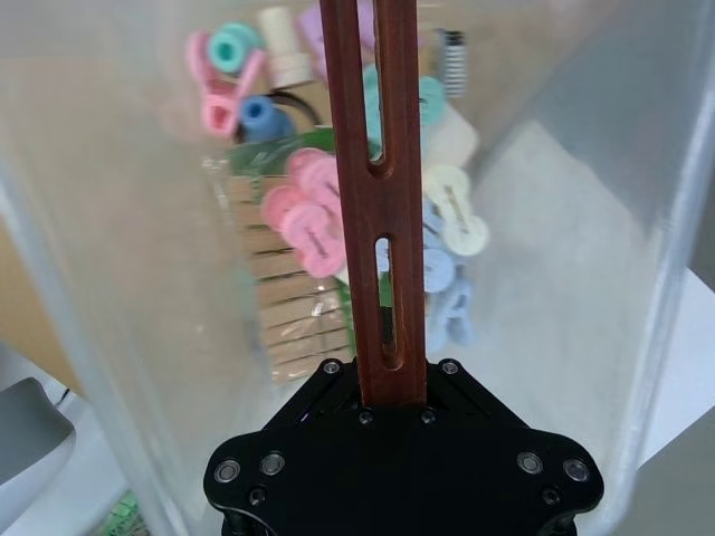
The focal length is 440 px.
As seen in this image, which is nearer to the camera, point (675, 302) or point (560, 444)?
point (560, 444)

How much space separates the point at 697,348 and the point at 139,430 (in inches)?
21.23

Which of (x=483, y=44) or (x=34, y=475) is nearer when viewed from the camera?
(x=483, y=44)

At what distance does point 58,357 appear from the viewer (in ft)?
1.46

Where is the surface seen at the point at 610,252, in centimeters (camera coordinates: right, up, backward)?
(21.6, 1.3, -36.8)

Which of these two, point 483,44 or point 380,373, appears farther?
point 483,44

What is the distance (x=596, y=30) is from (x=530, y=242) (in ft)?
0.57

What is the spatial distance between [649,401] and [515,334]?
15.1cm

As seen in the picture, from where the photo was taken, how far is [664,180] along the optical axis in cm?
35.7

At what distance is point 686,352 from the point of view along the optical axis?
388 millimetres

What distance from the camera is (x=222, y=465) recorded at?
11.1 cm

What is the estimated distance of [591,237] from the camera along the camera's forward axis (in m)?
0.37

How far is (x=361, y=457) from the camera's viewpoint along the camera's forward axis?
11.1 centimetres

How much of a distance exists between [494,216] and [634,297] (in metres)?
0.14

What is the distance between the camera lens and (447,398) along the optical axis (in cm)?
13.9

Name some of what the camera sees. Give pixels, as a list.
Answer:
- slotted handle (379, 202)

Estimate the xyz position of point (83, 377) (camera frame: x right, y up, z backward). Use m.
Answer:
(-0.280, -0.113, -0.448)

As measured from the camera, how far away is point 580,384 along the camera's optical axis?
41.5 cm
